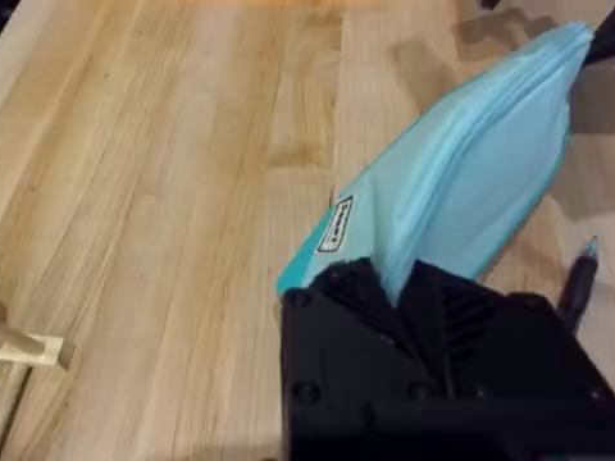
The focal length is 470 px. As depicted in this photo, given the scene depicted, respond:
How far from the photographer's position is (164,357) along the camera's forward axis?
0.261 meters

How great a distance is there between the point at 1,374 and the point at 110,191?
133mm

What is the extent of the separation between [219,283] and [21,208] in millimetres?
160

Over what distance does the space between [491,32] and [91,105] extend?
323 mm

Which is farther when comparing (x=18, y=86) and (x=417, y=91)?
(x=18, y=86)

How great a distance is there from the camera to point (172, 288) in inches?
11.10

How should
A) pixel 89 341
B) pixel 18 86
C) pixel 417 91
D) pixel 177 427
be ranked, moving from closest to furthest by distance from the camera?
pixel 177 427 → pixel 89 341 → pixel 417 91 → pixel 18 86

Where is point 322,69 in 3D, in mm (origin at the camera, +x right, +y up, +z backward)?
(11, 127, -371)

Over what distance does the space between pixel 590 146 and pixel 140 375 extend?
0.319 meters

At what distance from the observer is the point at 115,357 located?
0.858 feet

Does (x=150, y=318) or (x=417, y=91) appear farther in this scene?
(x=417, y=91)

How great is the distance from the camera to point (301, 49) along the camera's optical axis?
0.384 meters

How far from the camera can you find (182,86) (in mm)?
368

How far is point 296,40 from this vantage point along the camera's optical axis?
0.389m

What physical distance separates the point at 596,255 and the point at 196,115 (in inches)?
10.98

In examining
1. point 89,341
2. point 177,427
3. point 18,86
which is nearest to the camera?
point 177,427

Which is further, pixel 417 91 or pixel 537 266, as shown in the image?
pixel 417 91

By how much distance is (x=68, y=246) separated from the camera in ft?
0.983

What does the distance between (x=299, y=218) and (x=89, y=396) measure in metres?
0.162

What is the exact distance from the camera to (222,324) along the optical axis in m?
0.270

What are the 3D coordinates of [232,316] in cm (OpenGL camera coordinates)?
(-4.4, -5.1, -27.2)

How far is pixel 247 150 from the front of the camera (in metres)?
0.333

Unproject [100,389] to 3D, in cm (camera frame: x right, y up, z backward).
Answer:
(-11.6, -8.9, -25.3)
